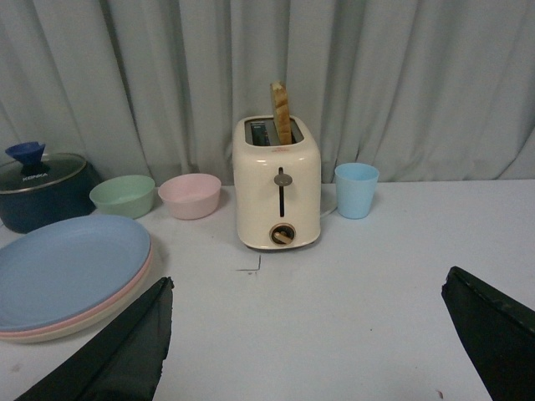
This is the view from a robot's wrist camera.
Q1. Relative to the blue plate located at (60, 271), is the camera's pointing error a leftward one?
A1. No

Q2. Would a gripper starting at the right edge of the image have more or less risk of hitting the blue plate located at (60, 271) than one at the left edge?
A2. Less

